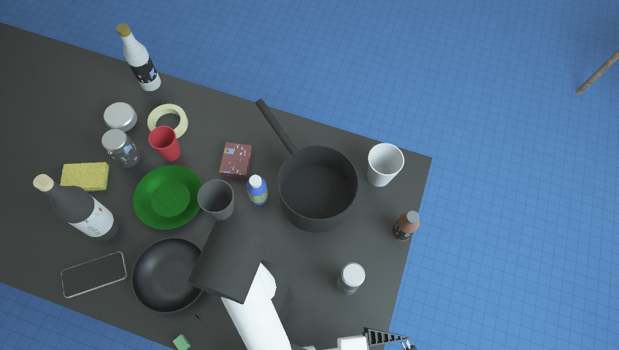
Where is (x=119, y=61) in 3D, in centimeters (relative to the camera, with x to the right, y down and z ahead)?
(-58.2, -34.8, 132.1)

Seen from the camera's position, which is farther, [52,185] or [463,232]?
[463,232]

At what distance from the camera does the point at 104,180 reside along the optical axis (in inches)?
44.81

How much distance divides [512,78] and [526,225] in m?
0.793

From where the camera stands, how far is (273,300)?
85.3 cm

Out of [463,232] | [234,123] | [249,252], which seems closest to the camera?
[249,252]

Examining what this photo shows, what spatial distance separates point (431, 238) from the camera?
6.088 feet

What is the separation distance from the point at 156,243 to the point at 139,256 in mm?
48

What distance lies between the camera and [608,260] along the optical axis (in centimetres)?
184.0

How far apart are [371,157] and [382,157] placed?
37mm

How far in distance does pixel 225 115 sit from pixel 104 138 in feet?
1.083

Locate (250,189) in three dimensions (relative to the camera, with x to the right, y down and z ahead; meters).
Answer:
(-0.148, 0.037, 1.074)

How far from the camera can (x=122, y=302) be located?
3.396ft

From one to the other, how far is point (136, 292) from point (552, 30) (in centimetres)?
243.6

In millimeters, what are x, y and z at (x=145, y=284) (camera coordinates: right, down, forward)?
(-395, 263, 1040)

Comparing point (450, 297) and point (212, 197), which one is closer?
point (212, 197)

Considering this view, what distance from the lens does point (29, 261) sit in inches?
42.06

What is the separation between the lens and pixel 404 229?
3.400ft

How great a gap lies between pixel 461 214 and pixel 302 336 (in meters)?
1.144

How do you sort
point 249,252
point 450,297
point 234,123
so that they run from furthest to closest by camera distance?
point 450,297
point 234,123
point 249,252

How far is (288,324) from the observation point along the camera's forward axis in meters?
1.026

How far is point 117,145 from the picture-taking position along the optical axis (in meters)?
1.083

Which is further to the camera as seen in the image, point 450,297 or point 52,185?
point 450,297
